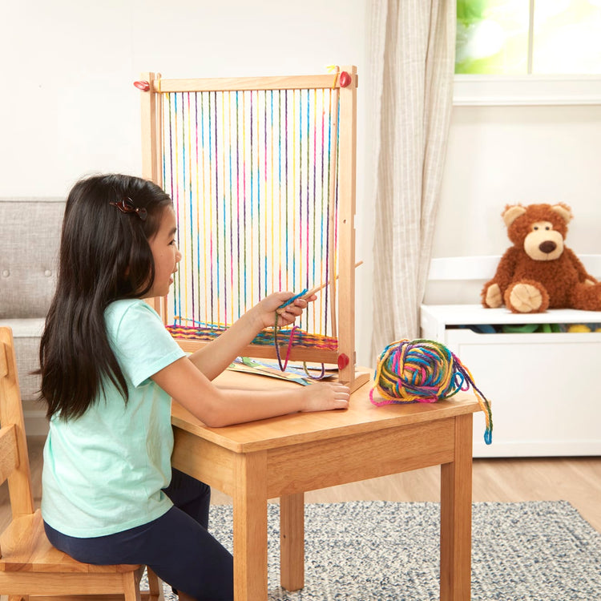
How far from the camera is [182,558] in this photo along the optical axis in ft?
3.90

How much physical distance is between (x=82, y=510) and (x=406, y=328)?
1.93m

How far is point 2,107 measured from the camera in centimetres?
292

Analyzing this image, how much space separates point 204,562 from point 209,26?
2.25 m

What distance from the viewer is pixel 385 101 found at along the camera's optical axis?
115 inches

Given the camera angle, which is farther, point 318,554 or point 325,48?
point 325,48

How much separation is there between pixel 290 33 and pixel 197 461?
84.2 inches

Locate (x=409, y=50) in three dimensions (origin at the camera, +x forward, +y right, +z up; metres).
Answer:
(2.79, 0.41, 0.93)

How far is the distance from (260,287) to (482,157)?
1.79 meters

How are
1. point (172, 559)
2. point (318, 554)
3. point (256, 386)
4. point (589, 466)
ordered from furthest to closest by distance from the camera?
point (589, 466) → point (318, 554) → point (256, 386) → point (172, 559)

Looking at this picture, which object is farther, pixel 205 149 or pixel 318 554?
pixel 318 554

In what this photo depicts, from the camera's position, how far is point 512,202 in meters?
3.06

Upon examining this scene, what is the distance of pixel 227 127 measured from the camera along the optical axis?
1.50 m

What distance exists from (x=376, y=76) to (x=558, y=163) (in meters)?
0.83

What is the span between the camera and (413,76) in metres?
2.80

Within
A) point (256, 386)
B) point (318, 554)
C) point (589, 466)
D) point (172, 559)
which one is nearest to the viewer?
point (172, 559)

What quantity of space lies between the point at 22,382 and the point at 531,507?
166cm

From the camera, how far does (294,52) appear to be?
2.91 metres

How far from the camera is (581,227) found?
10.1 feet

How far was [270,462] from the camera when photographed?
3.62 feet

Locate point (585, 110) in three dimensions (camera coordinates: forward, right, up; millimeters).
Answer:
(3035, 1147, 763)

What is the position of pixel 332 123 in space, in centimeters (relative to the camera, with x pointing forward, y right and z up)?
(136, 6, 32)

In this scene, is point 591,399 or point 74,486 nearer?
point 74,486
